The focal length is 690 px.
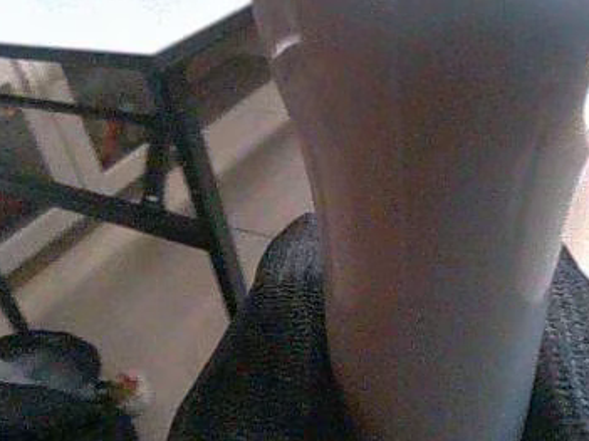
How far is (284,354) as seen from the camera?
65mm

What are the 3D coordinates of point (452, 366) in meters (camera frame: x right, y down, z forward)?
(0.013, 0.012, 0.057)

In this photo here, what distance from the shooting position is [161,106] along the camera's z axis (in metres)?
0.60

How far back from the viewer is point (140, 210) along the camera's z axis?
80.1 cm

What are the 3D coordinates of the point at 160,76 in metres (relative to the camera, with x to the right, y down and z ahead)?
(-0.107, -0.116, 0.564)

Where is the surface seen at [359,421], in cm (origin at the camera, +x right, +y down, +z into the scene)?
(0.6, 1.9, 6.4)

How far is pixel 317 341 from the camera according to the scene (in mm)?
67

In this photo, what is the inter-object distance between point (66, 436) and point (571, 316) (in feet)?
3.05

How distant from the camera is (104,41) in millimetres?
576

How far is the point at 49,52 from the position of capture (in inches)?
23.65

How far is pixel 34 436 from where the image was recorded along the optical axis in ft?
2.90

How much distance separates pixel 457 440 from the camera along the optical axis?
60mm

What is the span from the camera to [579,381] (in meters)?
0.06

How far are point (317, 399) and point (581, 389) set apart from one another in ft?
0.08
